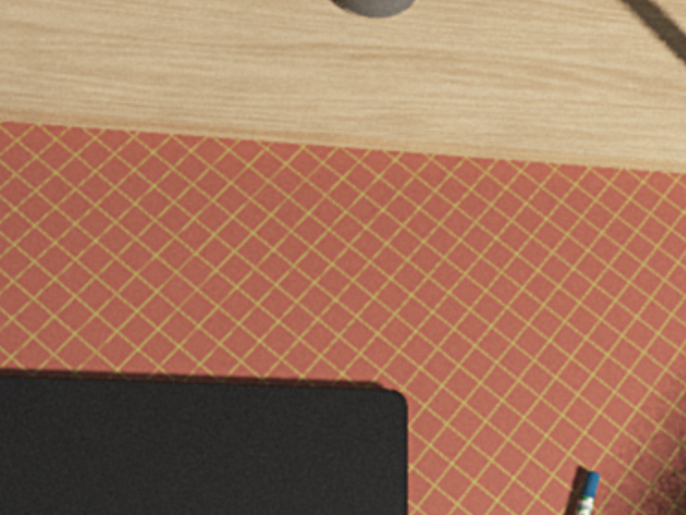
Question: From this vantage point, how far off is the surface at (192, 61) in inches? Number only.
Answer: 25.3

Question: Estimate the distance from the camera to the surface at (512, 81). I need it in inches. Number only.
Answer: 25.7

Question: For this image, determine the depth of the surface at (254, 118). I need it in inches. Number only.
Answer: 24.8

Question: Estimate the distance that separates the surface at (512, 81) and the surface at (471, 35). I need it in inches. Number only.
Answer: 1.4

Question: At what distance from the camera does the surface at (523, 361) appear in inches? Number only.
Answer: 23.8

